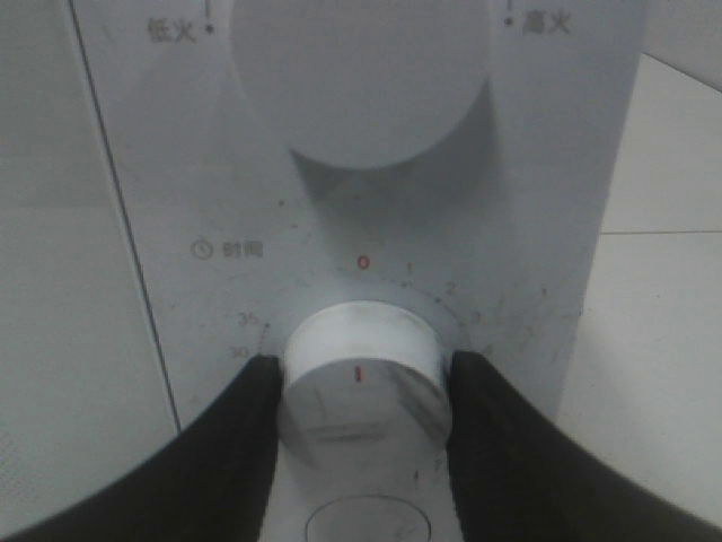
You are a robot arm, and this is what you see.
end effector tip to the larger power knob at (361, 68) distance (cm) ... 7.0
